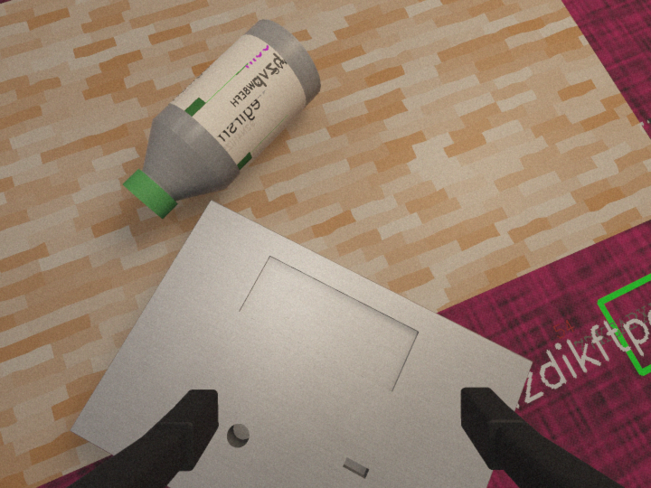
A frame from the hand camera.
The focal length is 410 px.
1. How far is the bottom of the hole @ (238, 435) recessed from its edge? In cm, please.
1.9 centimetres
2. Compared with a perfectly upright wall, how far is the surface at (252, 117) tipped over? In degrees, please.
43 degrees
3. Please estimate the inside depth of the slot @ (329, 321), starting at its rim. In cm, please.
0.3 centimetres
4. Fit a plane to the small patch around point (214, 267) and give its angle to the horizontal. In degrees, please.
0 degrees
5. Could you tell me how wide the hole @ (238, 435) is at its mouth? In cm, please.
1.2 centimetres
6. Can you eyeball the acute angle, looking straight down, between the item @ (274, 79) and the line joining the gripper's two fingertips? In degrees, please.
49 degrees
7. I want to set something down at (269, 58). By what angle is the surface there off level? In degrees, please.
13 degrees
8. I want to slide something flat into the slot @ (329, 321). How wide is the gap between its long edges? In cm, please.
3.6 centimetres
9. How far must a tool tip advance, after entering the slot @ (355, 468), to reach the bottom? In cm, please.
0.7 centimetres
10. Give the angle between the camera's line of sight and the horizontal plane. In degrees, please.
76 degrees
